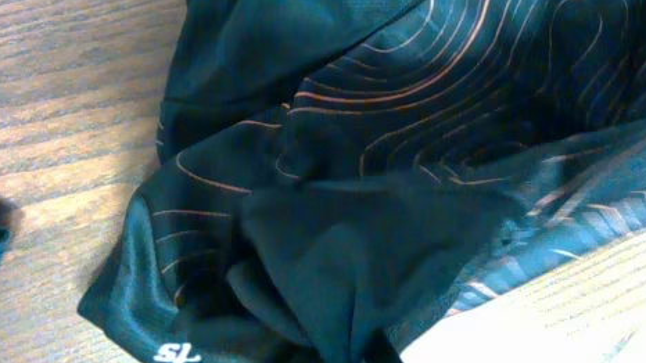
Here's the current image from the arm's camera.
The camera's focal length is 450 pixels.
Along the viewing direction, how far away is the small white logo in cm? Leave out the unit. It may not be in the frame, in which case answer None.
20.5
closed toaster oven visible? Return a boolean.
False
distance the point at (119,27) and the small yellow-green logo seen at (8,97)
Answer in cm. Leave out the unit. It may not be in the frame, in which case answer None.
None
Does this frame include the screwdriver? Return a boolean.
False
